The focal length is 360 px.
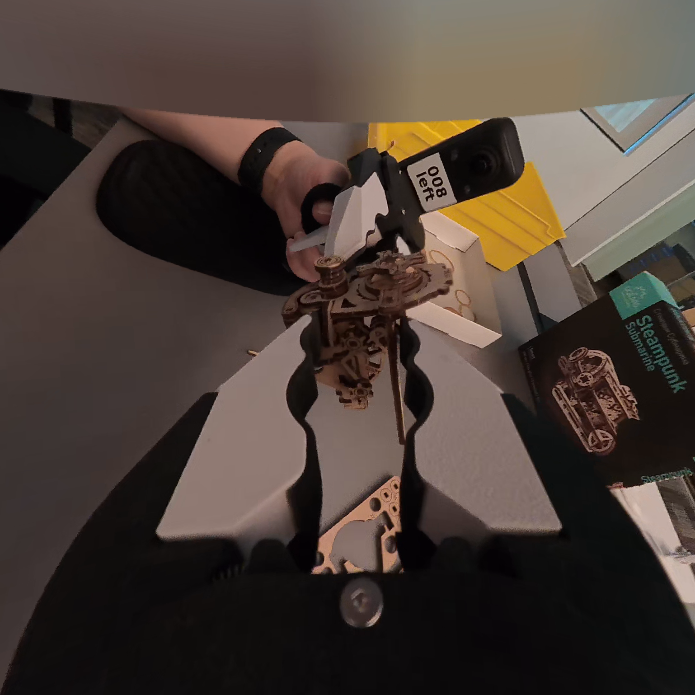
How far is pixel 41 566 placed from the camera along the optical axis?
0.182m

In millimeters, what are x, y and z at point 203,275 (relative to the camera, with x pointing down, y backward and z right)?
(-59, -308, -117)

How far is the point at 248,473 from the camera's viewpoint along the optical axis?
0.074 metres

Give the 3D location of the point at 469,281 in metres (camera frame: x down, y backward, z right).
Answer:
(-0.095, -0.513, 0.177)

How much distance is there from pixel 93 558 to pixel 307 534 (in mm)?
202

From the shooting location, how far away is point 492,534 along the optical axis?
0.061 m

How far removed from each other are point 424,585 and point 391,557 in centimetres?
24.1

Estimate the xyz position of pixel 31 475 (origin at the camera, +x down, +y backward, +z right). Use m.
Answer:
(0.066, -0.197, -0.162)

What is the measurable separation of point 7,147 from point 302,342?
1.558ft

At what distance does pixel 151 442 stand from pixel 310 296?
0.151m

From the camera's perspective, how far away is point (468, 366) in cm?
10.2

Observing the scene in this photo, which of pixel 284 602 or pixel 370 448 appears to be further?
pixel 370 448

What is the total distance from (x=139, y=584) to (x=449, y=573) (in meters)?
0.047

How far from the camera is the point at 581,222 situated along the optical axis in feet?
10.427

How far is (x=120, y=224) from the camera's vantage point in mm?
280

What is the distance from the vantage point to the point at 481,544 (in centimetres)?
6.2

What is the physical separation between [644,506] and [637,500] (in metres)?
0.017

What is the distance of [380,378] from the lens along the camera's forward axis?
346mm

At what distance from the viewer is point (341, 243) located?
0.183 metres
